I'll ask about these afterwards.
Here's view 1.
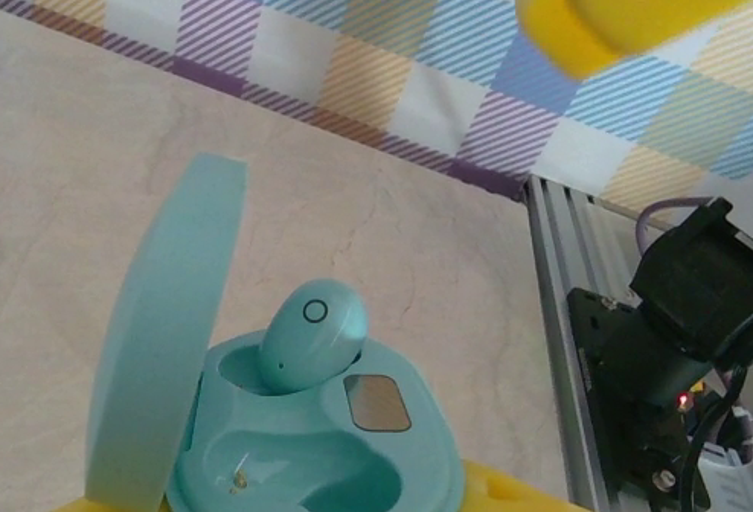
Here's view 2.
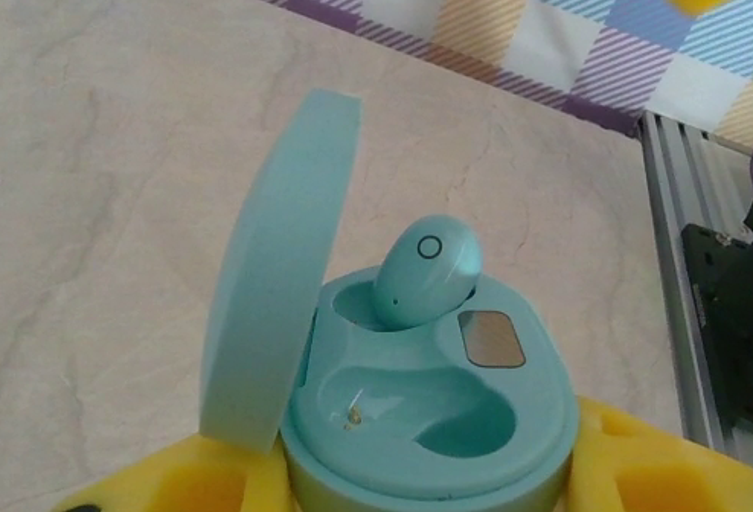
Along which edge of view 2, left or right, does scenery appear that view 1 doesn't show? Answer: Left.
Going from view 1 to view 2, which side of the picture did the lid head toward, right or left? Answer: Right.
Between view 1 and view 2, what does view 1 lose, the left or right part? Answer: Left.
